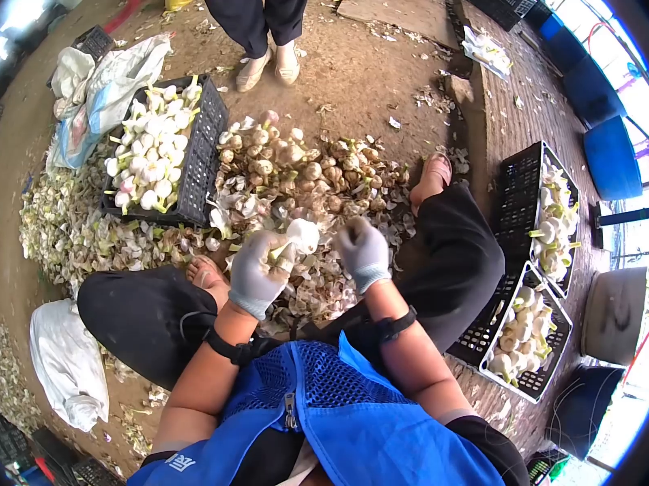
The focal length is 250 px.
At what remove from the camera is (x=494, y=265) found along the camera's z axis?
0.36m

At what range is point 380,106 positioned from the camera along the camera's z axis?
32.98 inches

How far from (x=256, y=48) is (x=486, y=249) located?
2.850ft

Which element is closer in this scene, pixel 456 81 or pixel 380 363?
pixel 380 363

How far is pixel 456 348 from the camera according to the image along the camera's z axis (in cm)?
55.9

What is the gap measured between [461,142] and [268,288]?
96.1cm

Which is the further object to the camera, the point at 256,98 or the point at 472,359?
the point at 256,98

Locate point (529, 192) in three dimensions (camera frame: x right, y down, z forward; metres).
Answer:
(0.640, -0.156, 0.566)

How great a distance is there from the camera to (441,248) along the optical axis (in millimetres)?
472

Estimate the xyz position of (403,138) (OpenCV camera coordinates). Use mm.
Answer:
(297, -385, 830)

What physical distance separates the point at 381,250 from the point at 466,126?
2.859ft

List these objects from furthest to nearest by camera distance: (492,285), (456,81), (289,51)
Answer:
(456,81), (289,51), (492,285)

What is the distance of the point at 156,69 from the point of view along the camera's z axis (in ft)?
2.26

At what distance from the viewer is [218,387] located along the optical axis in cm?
28.7

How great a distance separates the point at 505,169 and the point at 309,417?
98.6cm

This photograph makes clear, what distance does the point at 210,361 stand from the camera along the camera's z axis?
30.1 cm

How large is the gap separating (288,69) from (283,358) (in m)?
0.92

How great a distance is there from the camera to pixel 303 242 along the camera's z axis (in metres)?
0.36

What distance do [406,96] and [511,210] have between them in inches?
23.65

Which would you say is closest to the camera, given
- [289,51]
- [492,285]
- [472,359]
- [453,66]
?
[492,285]

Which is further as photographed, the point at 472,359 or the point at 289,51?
the point at 289,51

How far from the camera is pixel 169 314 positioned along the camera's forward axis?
13.83 inches

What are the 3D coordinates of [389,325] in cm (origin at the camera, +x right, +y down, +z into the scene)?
(9.9, 12.4, 35.1)
